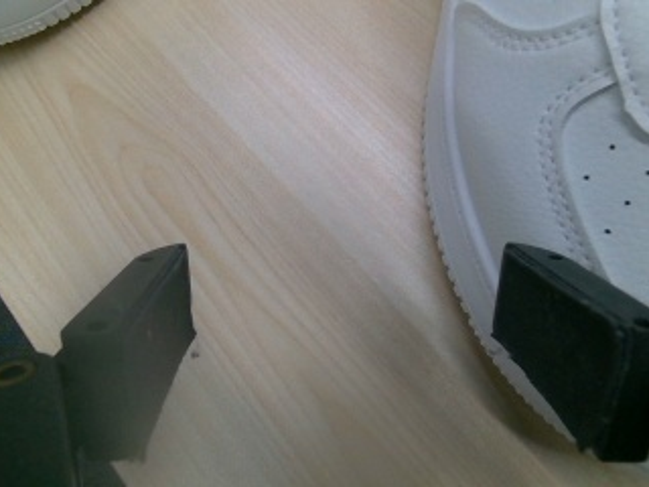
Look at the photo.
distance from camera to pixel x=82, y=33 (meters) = 0.180
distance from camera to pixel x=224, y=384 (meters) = 0.153
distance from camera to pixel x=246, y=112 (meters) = 0.169
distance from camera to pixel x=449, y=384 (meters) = 0.148
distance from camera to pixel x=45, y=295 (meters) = 0.162
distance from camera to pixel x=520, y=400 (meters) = 0.146
